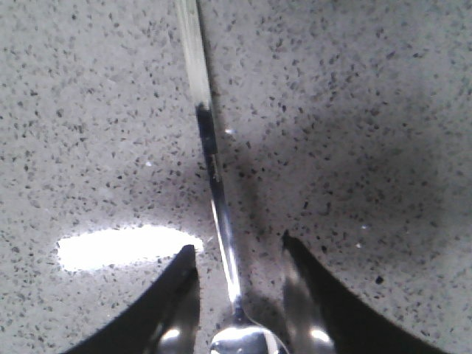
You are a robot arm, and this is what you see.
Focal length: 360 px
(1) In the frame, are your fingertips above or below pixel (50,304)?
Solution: Above.
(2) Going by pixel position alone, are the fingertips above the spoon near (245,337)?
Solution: Yes.
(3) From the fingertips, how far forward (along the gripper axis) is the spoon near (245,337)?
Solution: ~0.028 metres.
